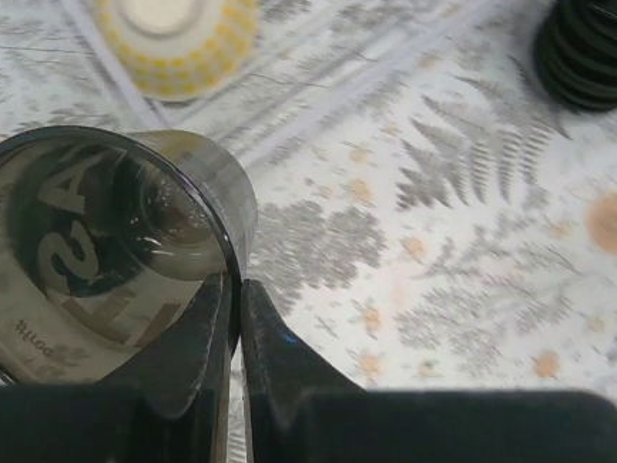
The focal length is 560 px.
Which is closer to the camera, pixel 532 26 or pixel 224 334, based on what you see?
pixel 224 334

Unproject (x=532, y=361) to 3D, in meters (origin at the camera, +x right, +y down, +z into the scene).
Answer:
(0.166, 0.097, 0.441)

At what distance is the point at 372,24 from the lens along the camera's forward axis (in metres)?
0.430

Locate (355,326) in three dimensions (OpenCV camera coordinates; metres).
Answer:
(0.034, 0.072, 0.429)

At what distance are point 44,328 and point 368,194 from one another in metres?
0.299

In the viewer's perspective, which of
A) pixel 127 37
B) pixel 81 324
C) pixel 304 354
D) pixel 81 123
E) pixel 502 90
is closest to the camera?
pixel 304 354

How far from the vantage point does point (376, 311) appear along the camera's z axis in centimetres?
43.1

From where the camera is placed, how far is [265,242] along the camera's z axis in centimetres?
42.3

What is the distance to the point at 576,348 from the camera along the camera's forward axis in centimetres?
44.4

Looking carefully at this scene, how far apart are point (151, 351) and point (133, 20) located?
1.013ft

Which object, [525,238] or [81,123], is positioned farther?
[525,238]

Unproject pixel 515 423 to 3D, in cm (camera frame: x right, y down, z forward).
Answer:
(1.2, 1.1, 3.4)

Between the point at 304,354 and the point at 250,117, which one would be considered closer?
the point at 304,354

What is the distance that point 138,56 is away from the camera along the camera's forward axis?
1.170ft

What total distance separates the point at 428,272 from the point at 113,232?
0.914 ft

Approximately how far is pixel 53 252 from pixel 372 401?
6.81 inches

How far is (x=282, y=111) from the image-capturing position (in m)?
0.424

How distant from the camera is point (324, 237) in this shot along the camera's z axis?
16.81 inches

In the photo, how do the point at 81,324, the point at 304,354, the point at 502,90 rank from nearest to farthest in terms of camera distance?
the point at 304,354, the point at 81,324, the point at 502,90

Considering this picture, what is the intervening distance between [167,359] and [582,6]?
361 millimetres

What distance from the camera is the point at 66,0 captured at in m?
0.409

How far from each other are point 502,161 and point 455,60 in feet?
0.277

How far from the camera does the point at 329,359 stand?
0.427m
